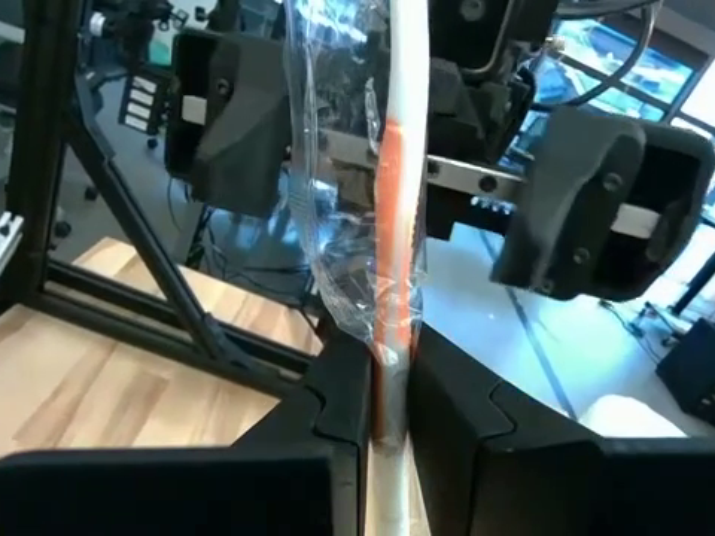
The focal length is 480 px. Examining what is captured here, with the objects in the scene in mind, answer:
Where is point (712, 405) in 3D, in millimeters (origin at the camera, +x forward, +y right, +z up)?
(2838, 2052, -796)

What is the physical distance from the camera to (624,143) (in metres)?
0.149

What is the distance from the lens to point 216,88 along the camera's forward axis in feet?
0.572

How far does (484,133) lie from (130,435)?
1.365 ft

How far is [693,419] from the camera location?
9.361 feet

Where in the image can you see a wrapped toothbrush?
(388, 192)

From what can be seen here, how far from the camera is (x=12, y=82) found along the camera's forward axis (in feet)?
5.344

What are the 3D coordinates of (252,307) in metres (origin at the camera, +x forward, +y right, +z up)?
(0.666, -0.144, -0.054)

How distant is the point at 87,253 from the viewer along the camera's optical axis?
0.611 metres

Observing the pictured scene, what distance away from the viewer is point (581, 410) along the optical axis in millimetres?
2428

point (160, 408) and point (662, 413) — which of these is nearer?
point (160, 408)

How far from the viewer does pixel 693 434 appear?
2.681 meters

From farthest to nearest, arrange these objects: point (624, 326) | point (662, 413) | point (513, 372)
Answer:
point (624, 326)
point (662, 413)
point (513, 372)

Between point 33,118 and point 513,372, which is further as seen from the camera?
point 513,372

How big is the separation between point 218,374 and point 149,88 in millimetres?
1251

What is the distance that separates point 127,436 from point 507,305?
293.3 cm

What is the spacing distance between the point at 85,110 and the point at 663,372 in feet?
11.729

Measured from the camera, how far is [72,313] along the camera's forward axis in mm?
520
